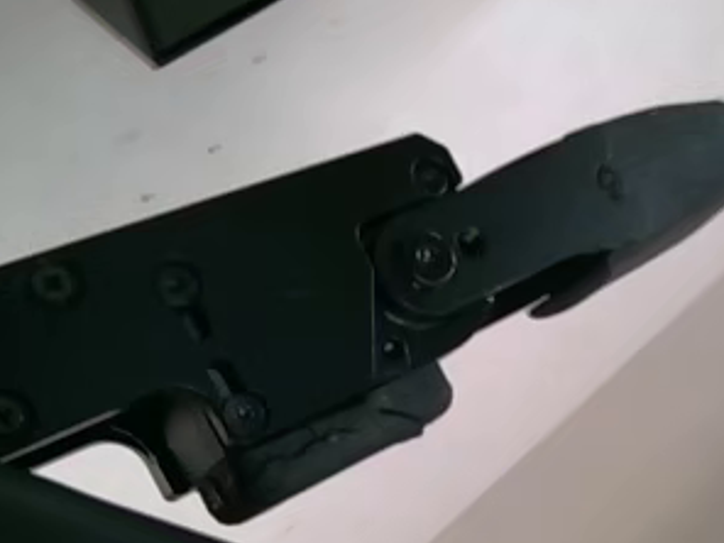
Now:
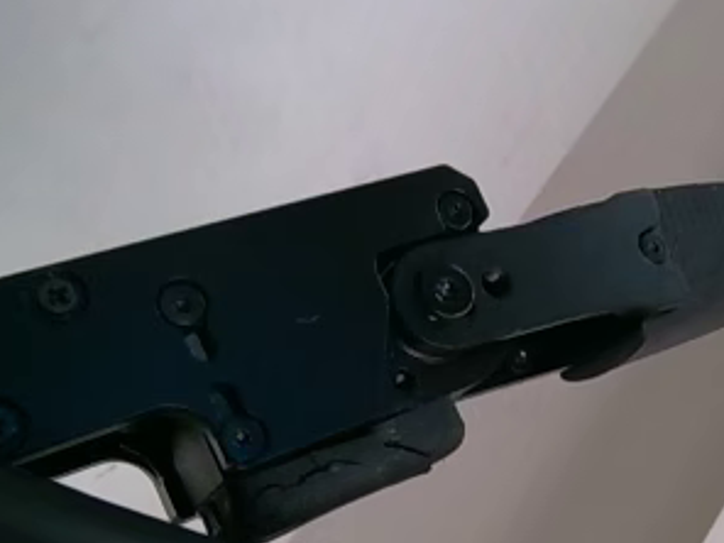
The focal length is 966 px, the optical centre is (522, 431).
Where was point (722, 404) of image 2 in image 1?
out of view
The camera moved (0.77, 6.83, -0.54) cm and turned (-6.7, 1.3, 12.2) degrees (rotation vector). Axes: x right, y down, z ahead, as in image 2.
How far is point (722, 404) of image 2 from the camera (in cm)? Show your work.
Same point in image 1: out of view, so can't triangulate
Depth by eye ≈ 106.4 cm
